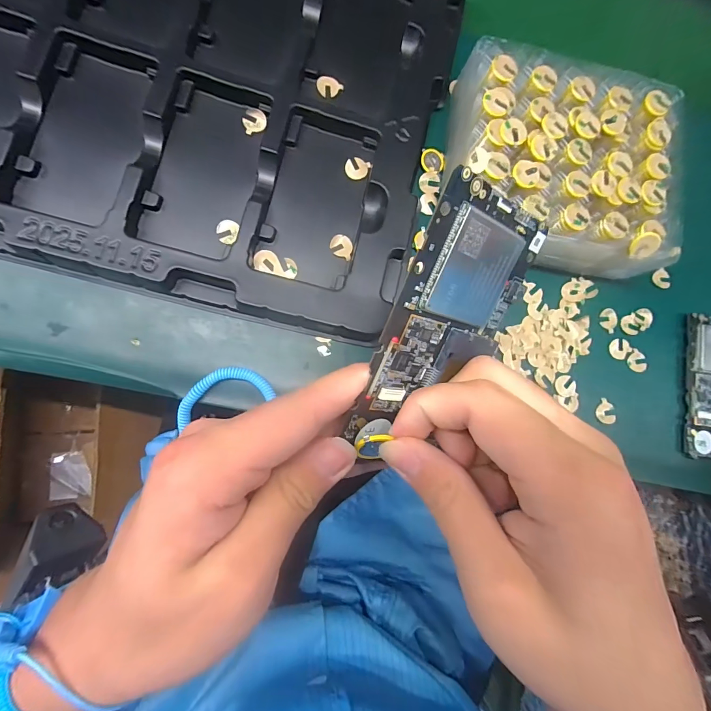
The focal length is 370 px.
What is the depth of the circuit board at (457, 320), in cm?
16.1
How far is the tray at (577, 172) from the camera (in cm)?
29.6
